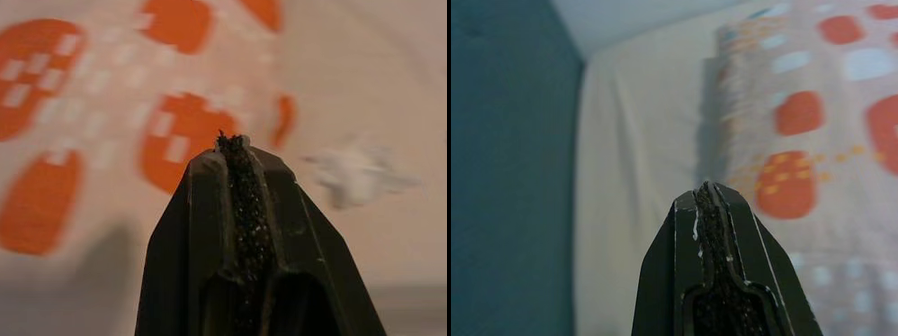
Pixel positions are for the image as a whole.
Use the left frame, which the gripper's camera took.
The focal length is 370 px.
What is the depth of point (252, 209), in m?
0.072
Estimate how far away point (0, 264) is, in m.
0.183
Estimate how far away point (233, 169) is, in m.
0.084
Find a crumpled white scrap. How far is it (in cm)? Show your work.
Location: (351, 174)
Opposite edges: (351, 141), (371, 199)
Size in the image = √((371 - 351)² + (199 - 141)²) = 61 px
Actual size ≈ 6.2 cm
Distance from the camera = focal length · actual size / size in the image = 370 · 6.2 / 61 = 37.6 cm
